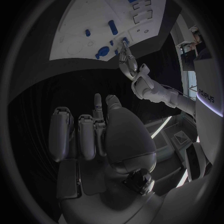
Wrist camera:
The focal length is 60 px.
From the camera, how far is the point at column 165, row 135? 182.1 centimetres
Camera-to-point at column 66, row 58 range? 19.5 centimetres
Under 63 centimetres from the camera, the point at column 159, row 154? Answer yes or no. no
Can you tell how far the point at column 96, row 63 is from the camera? 39.3 centimetres
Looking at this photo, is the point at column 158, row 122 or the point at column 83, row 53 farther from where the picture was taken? the point at column 158, row 122
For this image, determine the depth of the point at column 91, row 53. 25.1 centimetres
